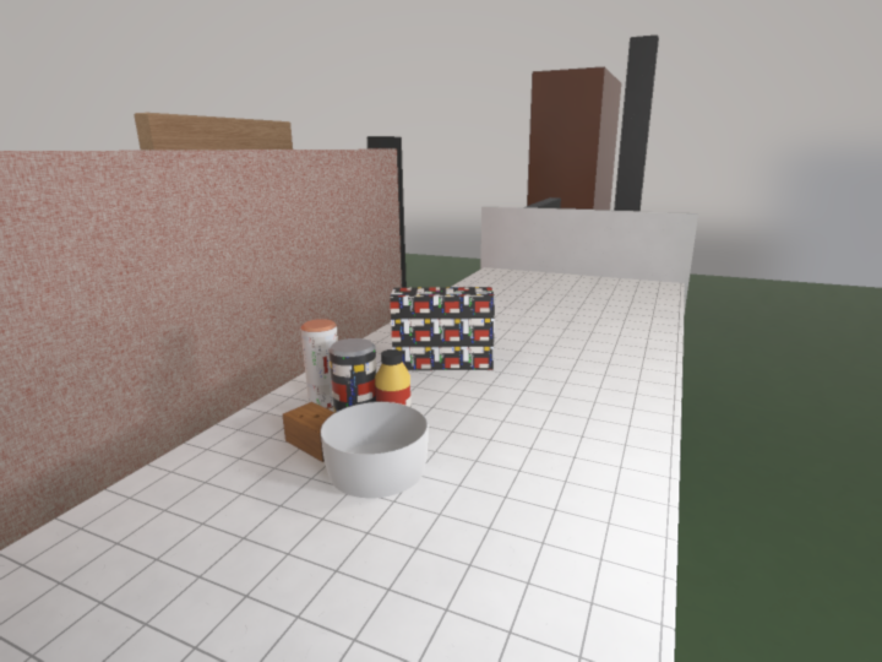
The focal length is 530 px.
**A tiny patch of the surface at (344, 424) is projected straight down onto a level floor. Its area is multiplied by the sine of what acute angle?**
2 deg

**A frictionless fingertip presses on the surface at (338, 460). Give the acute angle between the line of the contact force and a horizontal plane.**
2 deg

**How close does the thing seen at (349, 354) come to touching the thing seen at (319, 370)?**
2.8cm

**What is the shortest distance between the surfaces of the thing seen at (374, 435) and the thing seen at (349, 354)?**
3.5cm

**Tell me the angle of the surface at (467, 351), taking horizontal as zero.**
90 deg

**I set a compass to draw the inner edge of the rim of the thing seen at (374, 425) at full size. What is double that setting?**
12.8cm

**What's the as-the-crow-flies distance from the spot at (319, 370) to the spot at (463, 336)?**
27.3cm

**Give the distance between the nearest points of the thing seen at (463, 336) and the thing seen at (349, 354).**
16.1cm

